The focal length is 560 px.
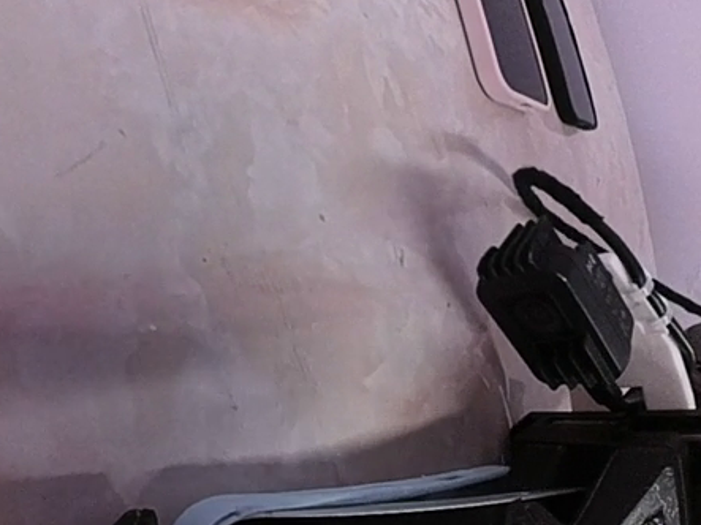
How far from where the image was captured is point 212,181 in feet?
0.409

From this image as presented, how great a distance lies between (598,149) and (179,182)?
42.1 cm

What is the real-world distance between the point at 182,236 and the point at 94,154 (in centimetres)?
2.6

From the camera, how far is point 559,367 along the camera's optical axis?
0.171 m

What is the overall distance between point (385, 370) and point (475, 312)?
0.064 metres

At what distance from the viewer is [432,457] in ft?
0.579

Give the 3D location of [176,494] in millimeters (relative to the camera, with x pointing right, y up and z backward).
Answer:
(-35, -47, -104)

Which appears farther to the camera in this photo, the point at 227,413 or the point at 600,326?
the point at 600,326

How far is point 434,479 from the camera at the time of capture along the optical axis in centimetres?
17.0

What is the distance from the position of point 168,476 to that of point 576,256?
12.2 cm

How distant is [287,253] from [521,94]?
0.594 ft

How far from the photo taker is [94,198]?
101 millimetres

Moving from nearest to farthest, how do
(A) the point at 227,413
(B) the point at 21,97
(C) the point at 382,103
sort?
(B) the point at 21,97 → (A) the point at 227,413 → (C) the point at 382,103

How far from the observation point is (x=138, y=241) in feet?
0.352

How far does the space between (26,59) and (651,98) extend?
2.406 ft

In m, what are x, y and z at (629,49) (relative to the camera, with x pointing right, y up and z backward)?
(0.375, 0.282, -0.649)

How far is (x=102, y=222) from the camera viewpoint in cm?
10.1

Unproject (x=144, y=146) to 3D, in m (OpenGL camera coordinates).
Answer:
(-0.043, 0.025, -0.112)

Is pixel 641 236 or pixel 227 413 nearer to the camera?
pixel 227 413

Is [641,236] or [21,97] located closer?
[21,97]

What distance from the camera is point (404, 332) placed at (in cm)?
17.4

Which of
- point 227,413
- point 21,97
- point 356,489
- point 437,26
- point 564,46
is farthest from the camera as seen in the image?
point 564,46

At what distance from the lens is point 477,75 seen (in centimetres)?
25.5
